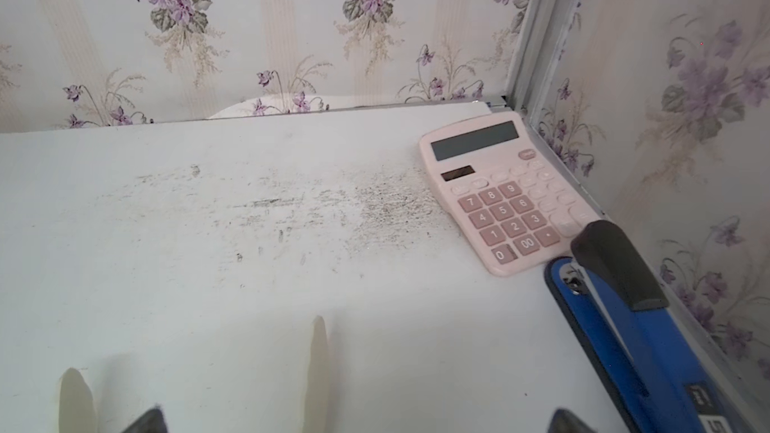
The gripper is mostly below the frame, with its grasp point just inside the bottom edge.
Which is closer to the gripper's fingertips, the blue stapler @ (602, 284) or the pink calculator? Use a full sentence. Comparing the blue stapler with the pink calculator, the fingertips are nearer to the blue stapler.
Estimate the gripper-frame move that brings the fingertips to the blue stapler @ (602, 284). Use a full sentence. The TCP reaches the blue stapler @ (602, 284) after a tool-frame translation of 16.9 cm to the right, 6.5 cm down and 14.7 cm forward.
